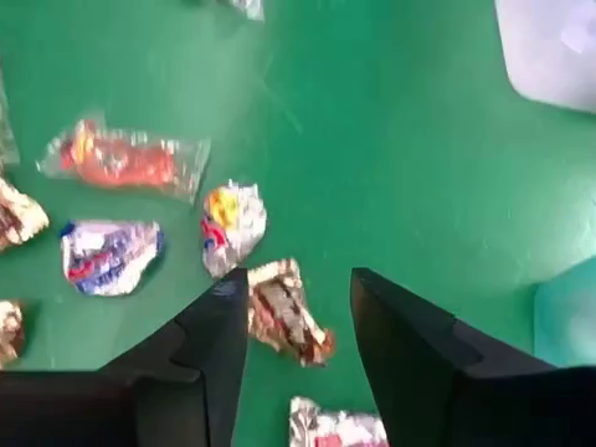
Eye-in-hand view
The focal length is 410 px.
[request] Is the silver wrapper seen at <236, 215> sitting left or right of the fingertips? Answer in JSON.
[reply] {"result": "left"}
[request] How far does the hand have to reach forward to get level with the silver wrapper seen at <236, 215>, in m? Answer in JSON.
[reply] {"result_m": 0.078}
